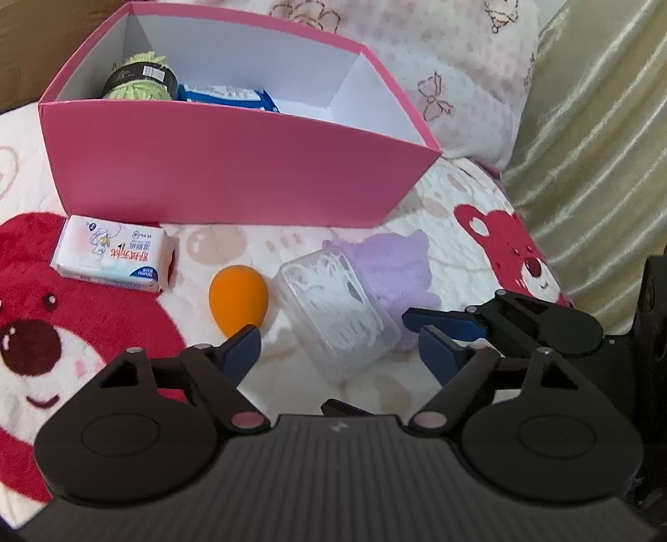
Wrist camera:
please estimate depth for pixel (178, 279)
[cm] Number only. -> 19.9
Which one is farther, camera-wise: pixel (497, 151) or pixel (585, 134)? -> pixel (585, 134)
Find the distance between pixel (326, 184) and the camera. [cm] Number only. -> 22.9
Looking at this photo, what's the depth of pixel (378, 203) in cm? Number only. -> 27.0
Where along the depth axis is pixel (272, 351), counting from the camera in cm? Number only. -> 20.2
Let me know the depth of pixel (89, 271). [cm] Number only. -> 15.3
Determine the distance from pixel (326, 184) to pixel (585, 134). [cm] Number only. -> 80.5
